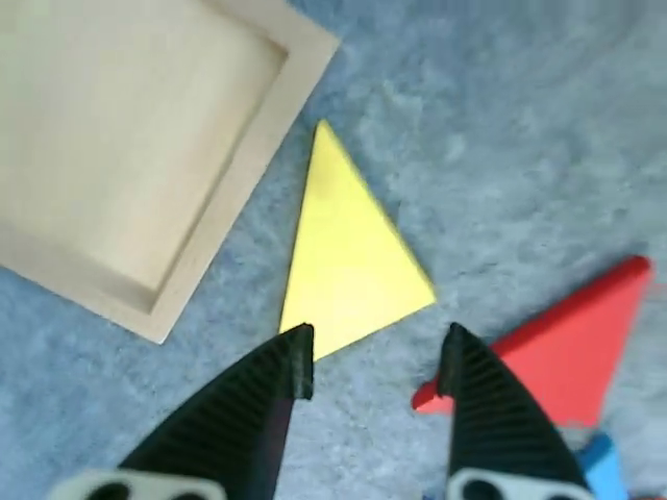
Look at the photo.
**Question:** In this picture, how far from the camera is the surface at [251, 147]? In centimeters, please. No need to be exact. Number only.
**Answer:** 14

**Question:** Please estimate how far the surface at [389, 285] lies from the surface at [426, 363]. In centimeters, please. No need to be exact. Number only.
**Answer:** 4

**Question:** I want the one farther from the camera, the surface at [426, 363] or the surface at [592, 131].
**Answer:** surface at [426, 363]

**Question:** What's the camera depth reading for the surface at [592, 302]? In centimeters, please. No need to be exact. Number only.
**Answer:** 16

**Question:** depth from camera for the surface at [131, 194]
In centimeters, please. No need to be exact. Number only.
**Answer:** 16

